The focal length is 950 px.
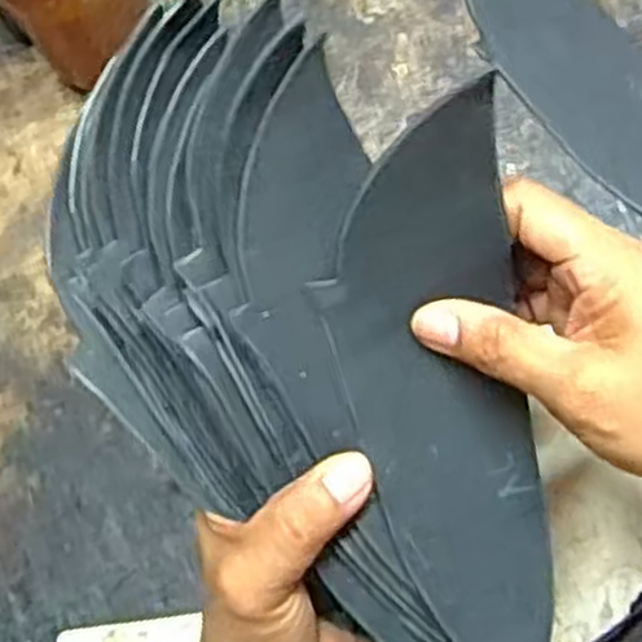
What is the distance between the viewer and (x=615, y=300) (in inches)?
11.32

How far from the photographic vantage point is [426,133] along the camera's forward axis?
0.281 metres

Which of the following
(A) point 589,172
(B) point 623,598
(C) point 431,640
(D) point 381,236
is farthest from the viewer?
(A) point 589,172

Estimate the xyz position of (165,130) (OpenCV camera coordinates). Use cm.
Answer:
(-4.9, -6.0, 29.9)

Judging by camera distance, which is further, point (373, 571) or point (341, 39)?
point (341, 39)

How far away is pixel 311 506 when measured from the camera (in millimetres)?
308

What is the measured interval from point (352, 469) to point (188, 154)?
0.114 m

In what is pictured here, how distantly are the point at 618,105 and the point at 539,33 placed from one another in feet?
0.189

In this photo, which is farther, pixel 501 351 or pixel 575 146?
pixel 575 146

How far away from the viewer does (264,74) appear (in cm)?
28.0

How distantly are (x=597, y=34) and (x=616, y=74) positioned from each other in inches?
1.01

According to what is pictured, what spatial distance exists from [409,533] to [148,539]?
0.561ft

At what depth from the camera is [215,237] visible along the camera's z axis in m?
0.297

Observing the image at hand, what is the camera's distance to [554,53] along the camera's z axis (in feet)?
1.592

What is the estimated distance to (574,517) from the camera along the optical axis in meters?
0.410

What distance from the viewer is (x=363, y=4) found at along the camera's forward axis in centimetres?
51.0

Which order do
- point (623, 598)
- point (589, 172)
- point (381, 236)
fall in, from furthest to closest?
1. point (589, 172)
2. point (623, 598)
3. point (381, 236)

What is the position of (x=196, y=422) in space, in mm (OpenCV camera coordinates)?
(-41, 34, 326)

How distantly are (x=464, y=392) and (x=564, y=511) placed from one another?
0.117 meters

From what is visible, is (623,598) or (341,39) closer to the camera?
(623,598)

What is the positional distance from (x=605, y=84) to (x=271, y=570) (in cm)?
31.0

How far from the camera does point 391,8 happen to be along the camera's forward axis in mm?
507

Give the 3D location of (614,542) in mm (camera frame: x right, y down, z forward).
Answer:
(126, 95, 405)
